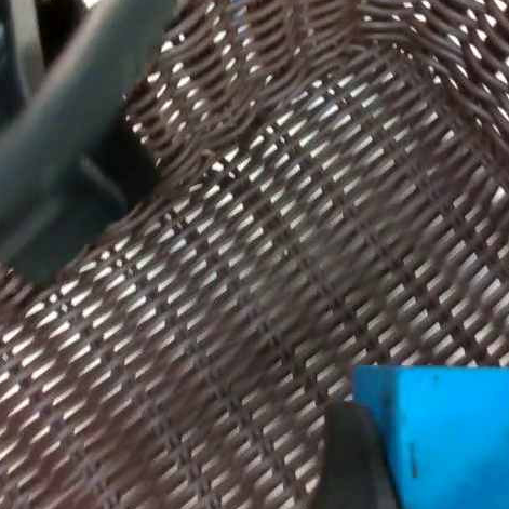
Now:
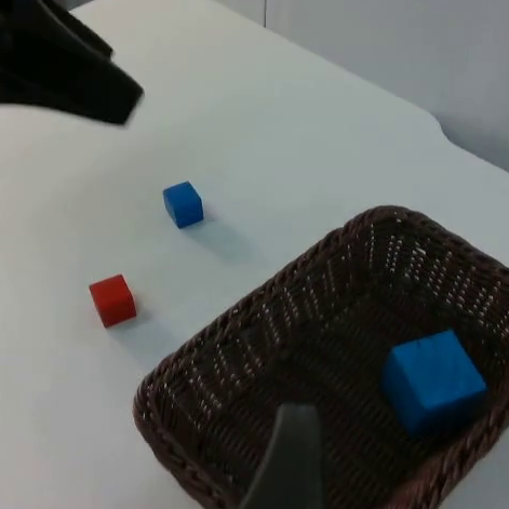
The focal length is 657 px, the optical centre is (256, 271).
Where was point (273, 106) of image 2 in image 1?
out of view
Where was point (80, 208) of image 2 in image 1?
out of view
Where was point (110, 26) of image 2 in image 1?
out of view
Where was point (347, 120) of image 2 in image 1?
out of view
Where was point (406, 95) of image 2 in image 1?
out of view
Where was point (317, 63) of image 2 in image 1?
out of view
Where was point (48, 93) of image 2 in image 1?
moved
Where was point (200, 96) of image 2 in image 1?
out of view
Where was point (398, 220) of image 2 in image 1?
out of view
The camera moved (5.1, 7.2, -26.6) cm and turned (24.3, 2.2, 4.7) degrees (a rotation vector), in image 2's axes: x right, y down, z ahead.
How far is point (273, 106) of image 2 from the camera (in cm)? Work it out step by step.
Same point in image 1: out of view, so can't triangulate
Estimated depth: about 77.0 cm
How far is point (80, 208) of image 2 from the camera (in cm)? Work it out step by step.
Same point in image 1: out of view, so can't triangulate
Estimated depth: about 65.5 cm
